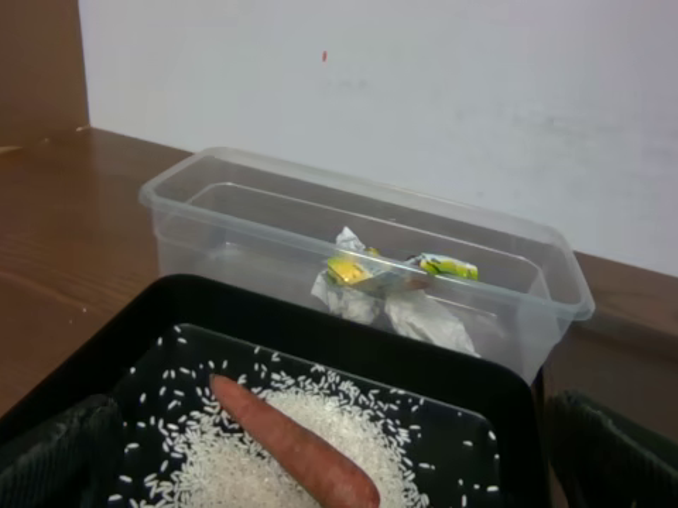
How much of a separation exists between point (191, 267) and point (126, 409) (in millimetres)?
111

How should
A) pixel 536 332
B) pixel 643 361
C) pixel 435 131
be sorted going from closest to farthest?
pixel 536 332
pixel 643 361
pixel 435 131

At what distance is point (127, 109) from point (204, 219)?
0.462m

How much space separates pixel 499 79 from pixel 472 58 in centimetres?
4.0

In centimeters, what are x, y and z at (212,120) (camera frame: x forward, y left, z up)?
(64.8, 18.0, 19.0)

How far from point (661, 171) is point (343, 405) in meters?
0.476

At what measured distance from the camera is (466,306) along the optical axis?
0.975 feet

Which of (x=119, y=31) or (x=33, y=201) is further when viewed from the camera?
(x=119, y=31)

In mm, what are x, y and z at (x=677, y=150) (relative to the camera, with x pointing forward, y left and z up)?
(521, -382, 117)

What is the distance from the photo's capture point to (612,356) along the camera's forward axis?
414mm

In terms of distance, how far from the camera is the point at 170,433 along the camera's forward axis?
0.887ft

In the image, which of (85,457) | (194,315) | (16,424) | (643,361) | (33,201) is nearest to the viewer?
(85,457)

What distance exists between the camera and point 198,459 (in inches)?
10.23

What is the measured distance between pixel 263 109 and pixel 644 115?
45.9 centimetres

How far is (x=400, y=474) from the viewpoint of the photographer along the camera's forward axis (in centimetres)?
27.3

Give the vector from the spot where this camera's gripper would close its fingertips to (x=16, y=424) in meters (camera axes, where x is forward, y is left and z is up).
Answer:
(0.127, 0.158, -0.051)

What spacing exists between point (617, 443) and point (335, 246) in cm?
23.9

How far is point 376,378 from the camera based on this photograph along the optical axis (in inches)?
13.23

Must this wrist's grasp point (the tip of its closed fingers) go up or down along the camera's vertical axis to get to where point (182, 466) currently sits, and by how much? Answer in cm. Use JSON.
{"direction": "down", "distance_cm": 8.6}

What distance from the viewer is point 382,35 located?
21.38 inches

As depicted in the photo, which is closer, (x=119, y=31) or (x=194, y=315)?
(x=194, y=315)

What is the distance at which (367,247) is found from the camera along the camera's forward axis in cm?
43.6

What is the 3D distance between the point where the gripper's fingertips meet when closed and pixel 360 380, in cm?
24.8

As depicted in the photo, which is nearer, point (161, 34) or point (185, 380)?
point (185, 380)

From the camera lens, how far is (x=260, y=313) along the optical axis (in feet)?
1.108

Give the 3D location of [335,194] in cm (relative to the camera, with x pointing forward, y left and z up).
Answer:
(42.8, 0.4, 5.6)

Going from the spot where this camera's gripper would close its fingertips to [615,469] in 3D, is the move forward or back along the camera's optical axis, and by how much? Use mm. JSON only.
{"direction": "back", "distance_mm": 26}
